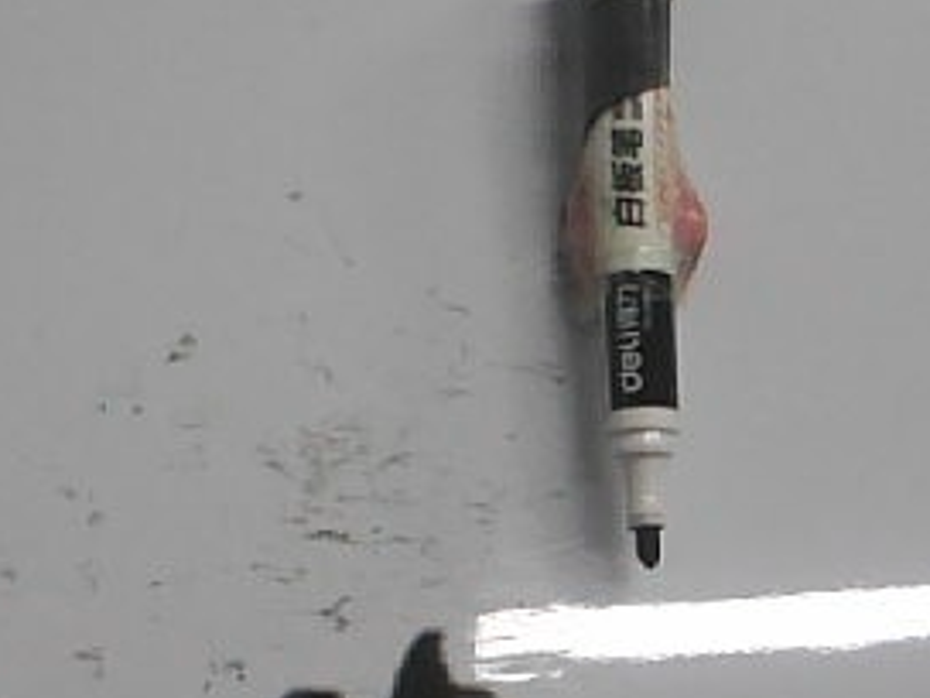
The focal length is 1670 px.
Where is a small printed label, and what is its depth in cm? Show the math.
Location: (641, 295)
Edges: (638, 271), (644, 404)
Size in pixels = sqrt((644 - 638)**2 + (404 - 271)**2) = 133 px
Physical size ~ 2.7 cm
Distance = focal length * physical size / size in pixels = 1670 * 2.7 / 133 = 33.9 cm
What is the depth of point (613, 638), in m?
0.344
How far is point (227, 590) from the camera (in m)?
0.345
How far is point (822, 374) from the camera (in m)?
0.355
